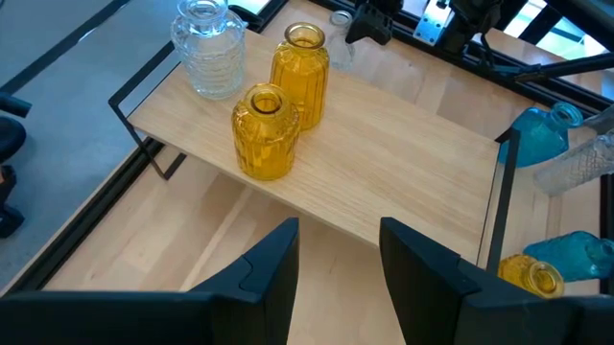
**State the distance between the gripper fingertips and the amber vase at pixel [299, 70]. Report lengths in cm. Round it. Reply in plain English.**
Straight-line range from the fingertips to the amber vase at pixel [299, 70]: 21 centimetres.

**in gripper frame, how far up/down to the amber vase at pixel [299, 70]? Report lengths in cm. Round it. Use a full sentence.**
For the arm to point straight at the amber vase at pixel [299, 70], its up/down shift in the gripper frame is 5 centimetres up.

